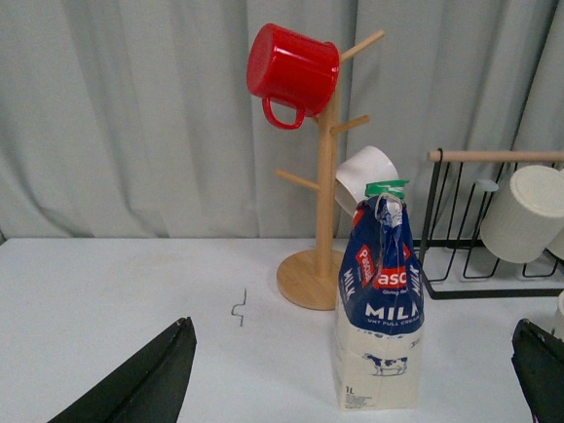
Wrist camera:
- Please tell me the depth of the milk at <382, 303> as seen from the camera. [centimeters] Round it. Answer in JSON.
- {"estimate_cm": 30}
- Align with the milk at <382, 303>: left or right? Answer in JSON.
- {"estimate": "right"}
